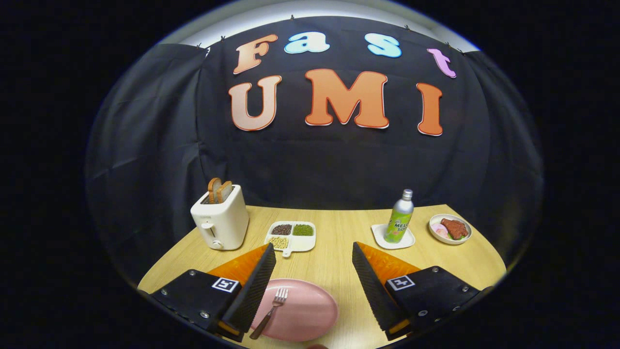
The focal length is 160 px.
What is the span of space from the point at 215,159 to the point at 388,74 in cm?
102.8

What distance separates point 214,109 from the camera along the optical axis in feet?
2.227

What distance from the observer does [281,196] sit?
2.702 ft

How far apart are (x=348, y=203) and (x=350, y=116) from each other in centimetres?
46.4

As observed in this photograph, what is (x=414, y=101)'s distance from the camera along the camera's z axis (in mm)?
522

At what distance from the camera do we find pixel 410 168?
0.643 meters

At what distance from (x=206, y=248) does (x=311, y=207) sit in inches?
21.71

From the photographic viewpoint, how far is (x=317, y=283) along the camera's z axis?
0.308 meters

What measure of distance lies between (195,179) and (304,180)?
618mm

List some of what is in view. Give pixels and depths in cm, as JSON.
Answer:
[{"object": "green drink bottle", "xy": [400, 217], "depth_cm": 38.7}, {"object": "white toaster", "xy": [221, 219], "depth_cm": 35.5}, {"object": "light wooden table", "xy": [339, 233], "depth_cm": 51.9}, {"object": "white divided tray", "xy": [291, 236], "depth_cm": 48.1}, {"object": "small white square coaster", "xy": [381, 236], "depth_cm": 46.8}]

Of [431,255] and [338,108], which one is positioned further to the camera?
[338,108]

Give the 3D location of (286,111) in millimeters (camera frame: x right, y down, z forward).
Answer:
(-130, -361, 647)

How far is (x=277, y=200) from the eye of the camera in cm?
84.0

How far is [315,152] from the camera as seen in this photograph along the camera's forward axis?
70.1cm

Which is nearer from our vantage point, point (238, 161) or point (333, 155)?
point (333, 155)

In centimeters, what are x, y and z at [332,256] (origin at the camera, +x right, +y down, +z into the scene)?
(5.1, 24.9, 40.6)

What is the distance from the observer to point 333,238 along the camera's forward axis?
19.39 inches
